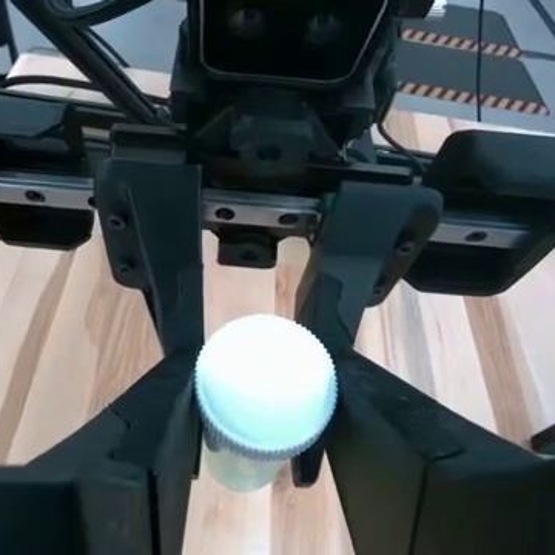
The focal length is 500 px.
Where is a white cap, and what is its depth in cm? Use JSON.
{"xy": [264, 378], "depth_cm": 9.2}
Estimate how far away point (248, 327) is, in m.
0.10
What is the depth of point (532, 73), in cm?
249.8
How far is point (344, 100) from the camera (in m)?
0.14
